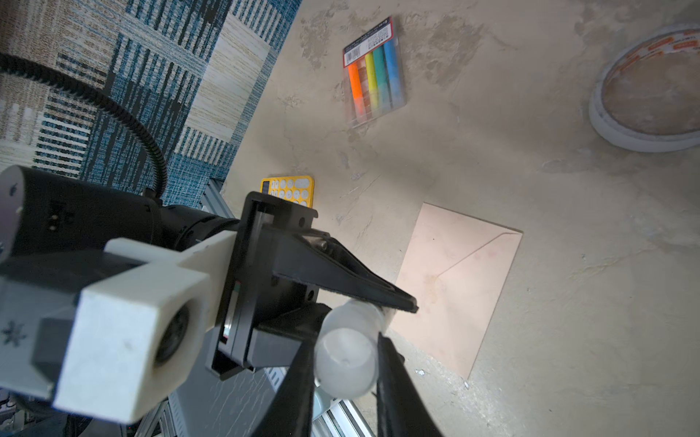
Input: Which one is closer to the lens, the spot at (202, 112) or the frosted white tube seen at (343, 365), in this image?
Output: frosted white tube seen at (343, 365)
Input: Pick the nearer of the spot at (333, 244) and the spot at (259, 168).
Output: spot at (333, 244)
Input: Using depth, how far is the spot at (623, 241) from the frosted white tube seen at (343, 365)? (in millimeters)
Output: 276
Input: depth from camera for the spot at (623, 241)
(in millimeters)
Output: 215
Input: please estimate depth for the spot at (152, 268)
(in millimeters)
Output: 80
